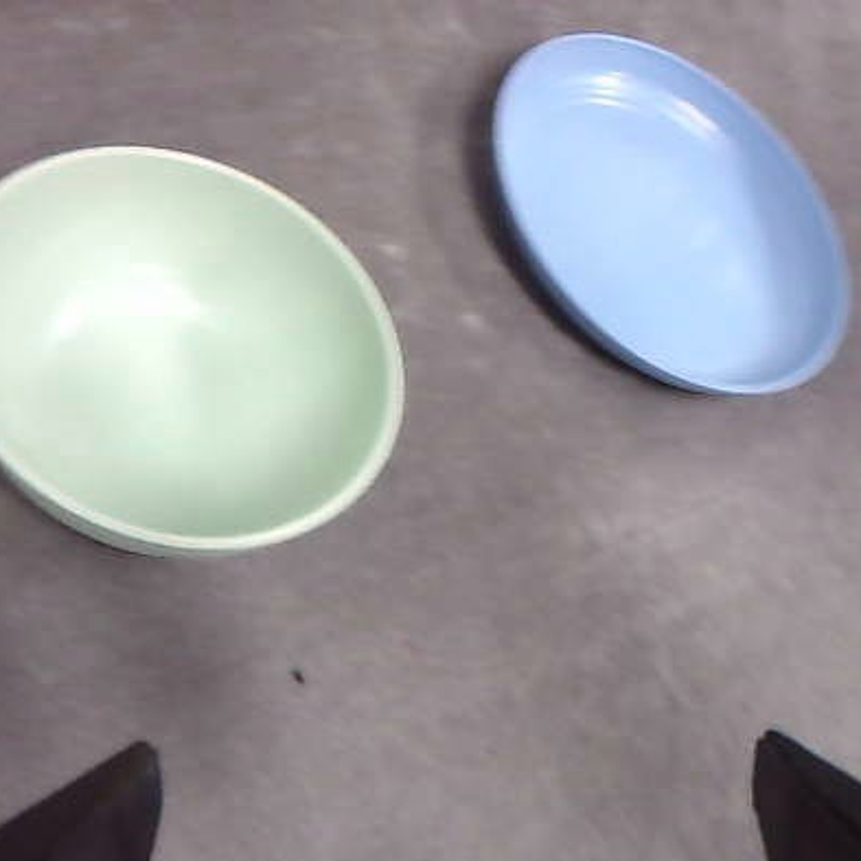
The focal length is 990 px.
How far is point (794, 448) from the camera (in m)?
0.491
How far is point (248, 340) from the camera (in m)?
0.362
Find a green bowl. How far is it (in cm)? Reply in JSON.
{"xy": [169, 351], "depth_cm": 35.5}
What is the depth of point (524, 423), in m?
0.421
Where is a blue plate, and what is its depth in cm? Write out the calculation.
Pixel: (671, 217)
Edge pixels: (520, 57), (813, 374)
Apparent size = √((813 − 520)² + (374 − 57)²) = 432 px
Physical size ≈ 20.5 cm
Depth = focal length × physical size ÷ apparent size = 990 × 20.5 ÷ 432 = 47.0 cm
